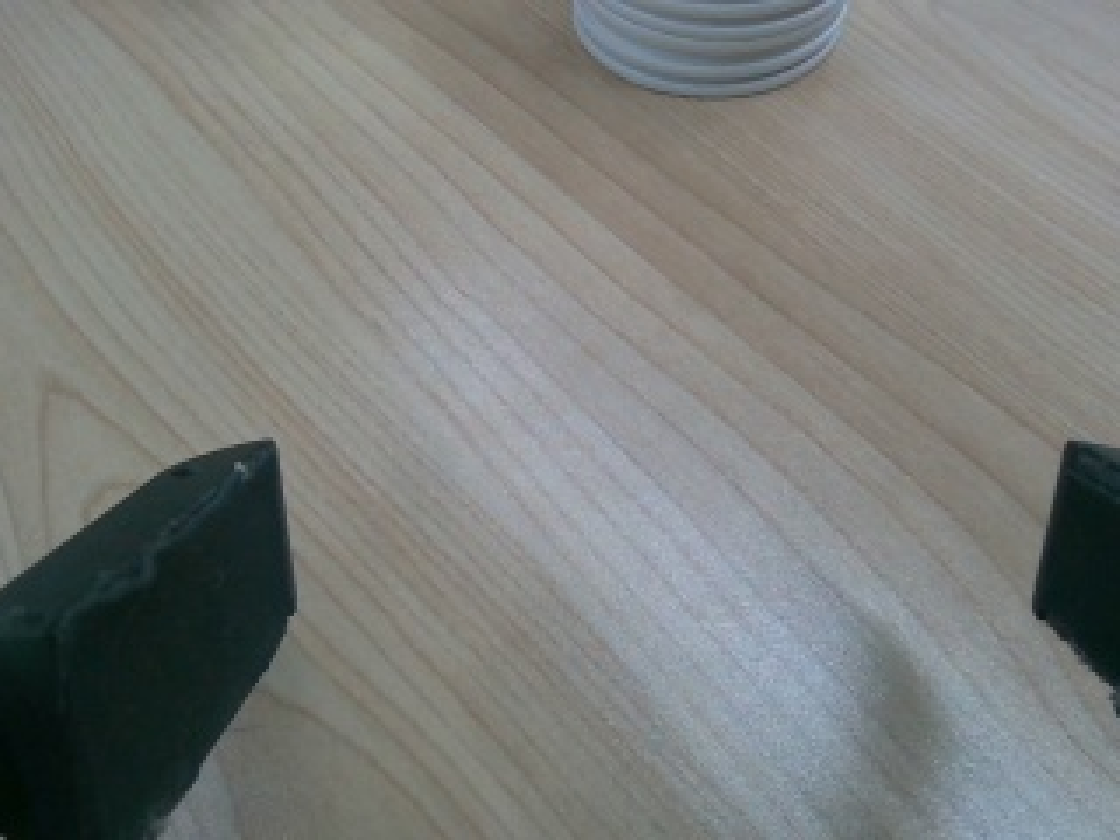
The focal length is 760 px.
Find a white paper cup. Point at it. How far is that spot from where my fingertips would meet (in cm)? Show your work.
Where the fingertips would meet: pixel (653, 477), depth ≈ 11.2 cm
White paper cup: pixel (691, 47), depth ≈ 17.7 cm
Ahead = object depth - fingertip depth = 17.7 - 11.2 = 6.5 cm
Right of the fingertips ≈ 1.4 cm
Down from the fingertips ≈ -9.6 cm
Distance = sqrt(ahead^2 + right^2 + down^2) = sqrt(6.5^2 + 1.4^2 + (-9.6)^2) = 11.7 cm
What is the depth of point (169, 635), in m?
0.066
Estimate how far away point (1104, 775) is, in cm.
11.0
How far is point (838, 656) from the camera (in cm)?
12.0
